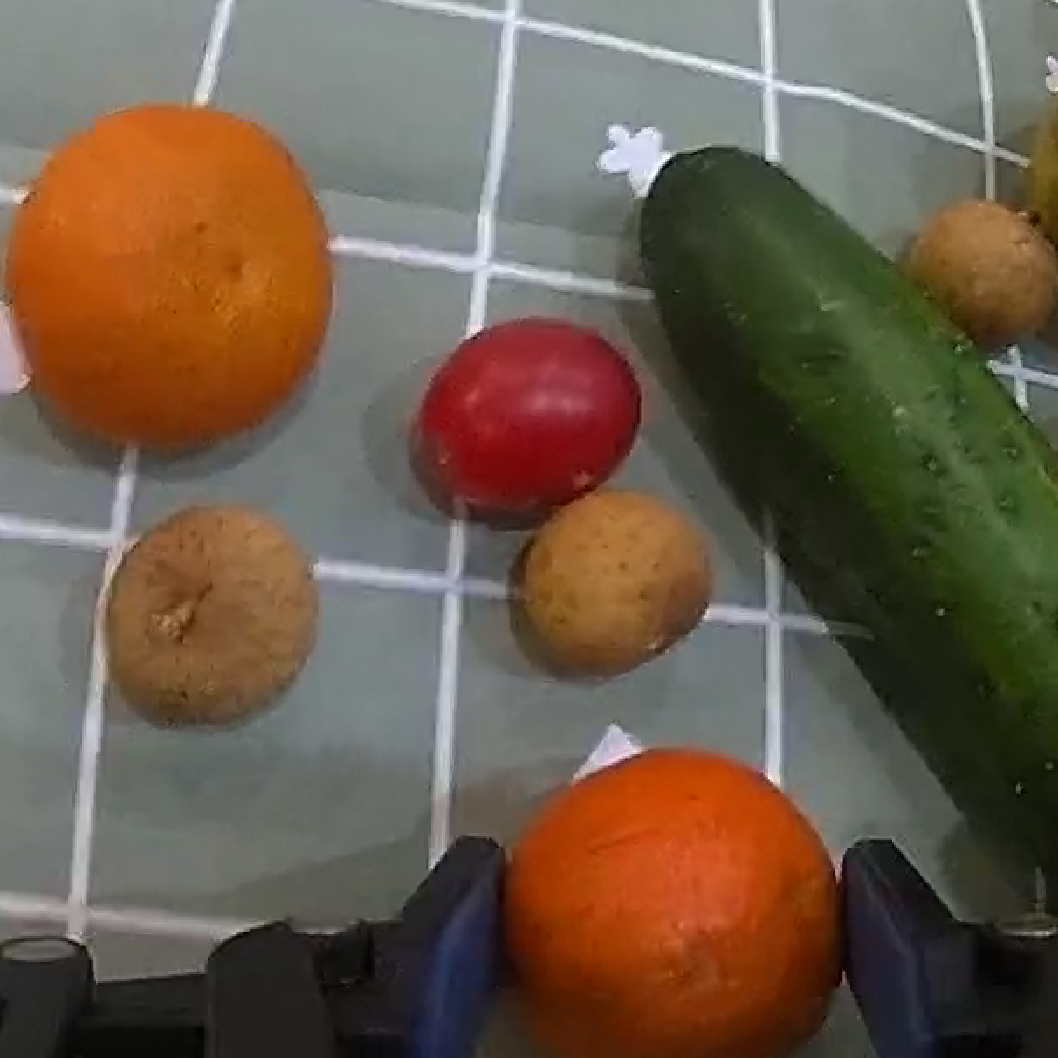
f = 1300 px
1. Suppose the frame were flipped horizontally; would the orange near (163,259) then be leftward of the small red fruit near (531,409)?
no
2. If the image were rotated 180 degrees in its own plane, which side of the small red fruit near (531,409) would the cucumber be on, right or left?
left
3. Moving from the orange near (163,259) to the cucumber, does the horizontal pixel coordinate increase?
yes
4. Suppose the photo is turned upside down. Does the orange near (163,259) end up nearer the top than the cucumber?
no
